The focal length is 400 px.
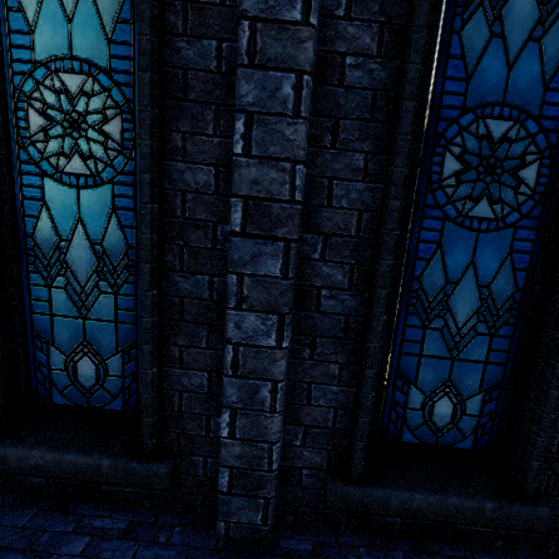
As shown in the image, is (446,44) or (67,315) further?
(67,315)

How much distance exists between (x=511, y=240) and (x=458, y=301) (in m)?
0.60

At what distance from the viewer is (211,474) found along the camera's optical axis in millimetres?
3291

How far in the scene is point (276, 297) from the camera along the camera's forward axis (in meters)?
2.67

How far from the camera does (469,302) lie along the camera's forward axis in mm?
2974

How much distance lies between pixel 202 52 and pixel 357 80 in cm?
101

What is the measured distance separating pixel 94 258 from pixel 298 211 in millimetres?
1763

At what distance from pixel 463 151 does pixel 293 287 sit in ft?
5.11

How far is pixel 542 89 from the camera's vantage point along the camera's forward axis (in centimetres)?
267

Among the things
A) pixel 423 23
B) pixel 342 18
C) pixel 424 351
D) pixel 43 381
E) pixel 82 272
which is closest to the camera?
pixel 423 23

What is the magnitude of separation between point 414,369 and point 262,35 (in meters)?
2.52

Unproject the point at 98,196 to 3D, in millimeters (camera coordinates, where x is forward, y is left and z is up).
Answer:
(3267, 1336, 608)

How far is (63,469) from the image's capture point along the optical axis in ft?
10.7

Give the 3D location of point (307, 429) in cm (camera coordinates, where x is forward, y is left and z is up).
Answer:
(310, -23, -120)

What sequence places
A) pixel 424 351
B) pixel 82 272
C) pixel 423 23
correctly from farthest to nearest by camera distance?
pixel 82 272
pixel 424 351
pixel 423 23

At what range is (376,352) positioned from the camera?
2.79 meters

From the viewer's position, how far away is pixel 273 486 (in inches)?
116

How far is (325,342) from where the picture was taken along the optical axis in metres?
2.95

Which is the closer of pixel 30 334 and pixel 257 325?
pixel 257 325

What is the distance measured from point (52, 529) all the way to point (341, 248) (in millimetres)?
3109

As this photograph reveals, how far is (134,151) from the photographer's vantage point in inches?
125

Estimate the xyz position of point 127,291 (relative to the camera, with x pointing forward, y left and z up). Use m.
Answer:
(3.37, 1.19, -0.11)

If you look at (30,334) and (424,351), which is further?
(30,334)
